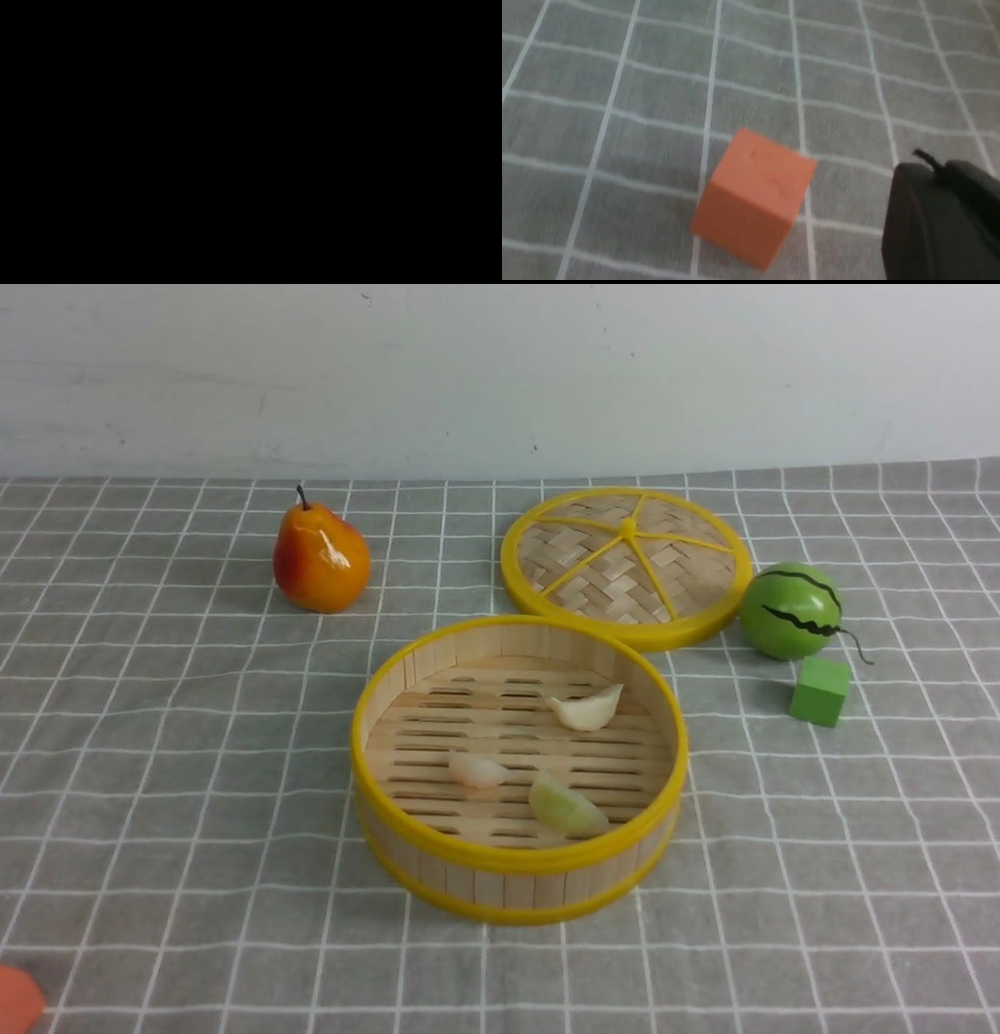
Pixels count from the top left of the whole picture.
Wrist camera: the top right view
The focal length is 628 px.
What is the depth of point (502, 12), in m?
0.347
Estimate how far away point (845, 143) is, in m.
0.332
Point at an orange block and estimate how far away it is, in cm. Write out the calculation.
Location: (755, 198)
Edge pixels: (726, 251), (780, 144)
Apparent span = √((780 - 726)² + (251 - 144)²) = 120 px
True span ≈ 4.9 cm
Distance from the camera = focal length × true span / apparent span = 628 × 4.9 / 120 = 25.6 cm
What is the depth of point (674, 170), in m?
0.291
